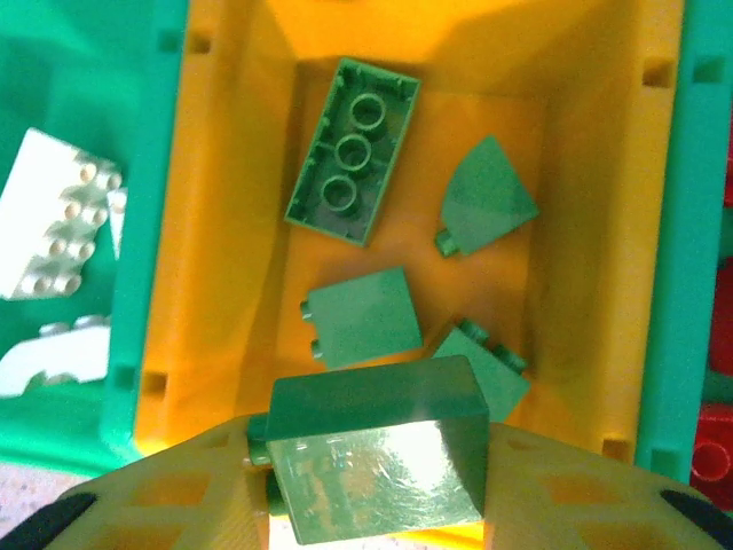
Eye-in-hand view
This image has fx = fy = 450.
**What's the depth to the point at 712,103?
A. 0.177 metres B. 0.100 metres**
B

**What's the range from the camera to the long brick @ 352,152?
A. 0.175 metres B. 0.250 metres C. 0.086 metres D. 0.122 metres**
A

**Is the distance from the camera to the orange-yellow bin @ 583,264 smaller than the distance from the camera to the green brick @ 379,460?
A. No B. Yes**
A

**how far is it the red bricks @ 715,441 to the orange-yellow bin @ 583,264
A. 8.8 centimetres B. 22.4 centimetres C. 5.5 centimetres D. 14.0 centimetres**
A

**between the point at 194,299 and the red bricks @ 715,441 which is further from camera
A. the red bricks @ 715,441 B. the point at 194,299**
A

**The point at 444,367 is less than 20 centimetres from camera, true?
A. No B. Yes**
B

